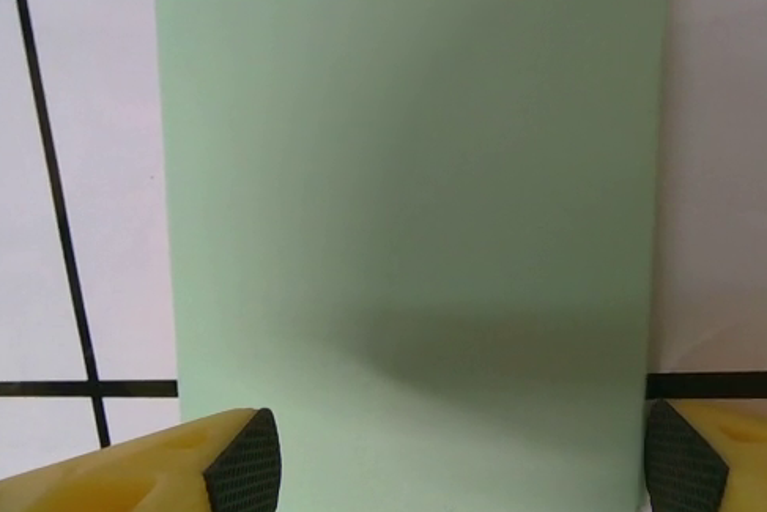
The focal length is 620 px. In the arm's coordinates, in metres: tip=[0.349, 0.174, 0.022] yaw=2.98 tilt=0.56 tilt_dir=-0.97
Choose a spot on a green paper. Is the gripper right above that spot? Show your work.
Green paper: pixel (411, 117)
Where the gripper would land: (489, 411)
Offset right in the picture ≈ -0.012 m
Offset up in the picture ≈ 0.049 m
Picture right, in the arm's axes = (cos(yaw), sin(yaw)) = (cos(2.98), sin(2.98)) = (-0.987, 0.161)
Picture up, in the arm's axes = (-sin(yaw), cos(yaw)) = (-0.161, -0.987)
Move = offset right × picture right + offset up × picture up = -0.012 × (-0.987, 0.161) + 0.049 × (-0.161, -0.987) = (0.004, -0.050) m
Goal = tip + move = (0.349, 0.174) + (0.004, -0.050) = (0.353, 0.124) m
Distance to move = √(0.004² + (-0.050)²) = 0.050 m
Lined up (within 0.02 m)? 0.050 ≥ 0.02, so no
